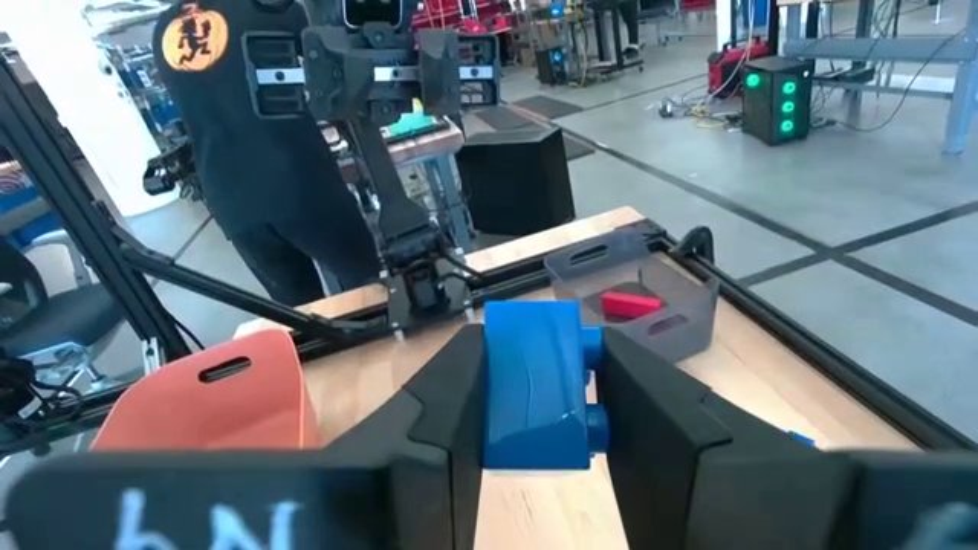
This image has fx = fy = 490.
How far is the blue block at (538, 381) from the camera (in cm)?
9.2
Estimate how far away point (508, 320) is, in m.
0.097
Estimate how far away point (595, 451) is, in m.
0.094
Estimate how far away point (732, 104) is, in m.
4.026
